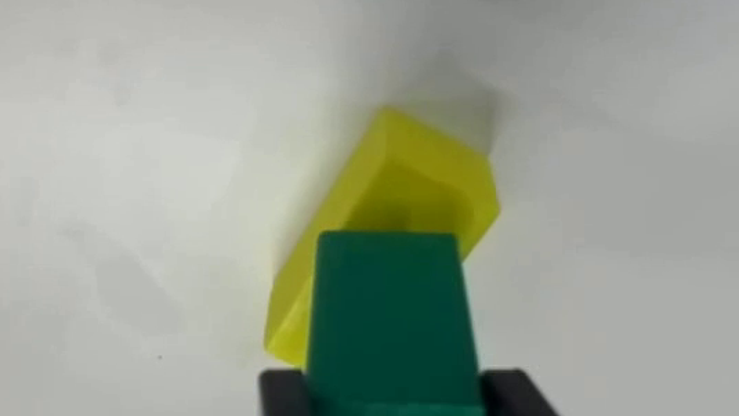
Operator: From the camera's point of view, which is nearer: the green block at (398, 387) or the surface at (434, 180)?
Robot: The green block at (398, 387) is closest.
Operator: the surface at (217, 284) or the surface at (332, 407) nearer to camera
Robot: The surface at (332, 407) is closer.
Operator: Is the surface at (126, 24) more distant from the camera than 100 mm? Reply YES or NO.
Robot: YES.
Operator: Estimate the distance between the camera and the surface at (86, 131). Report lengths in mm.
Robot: Close to 248 mm.
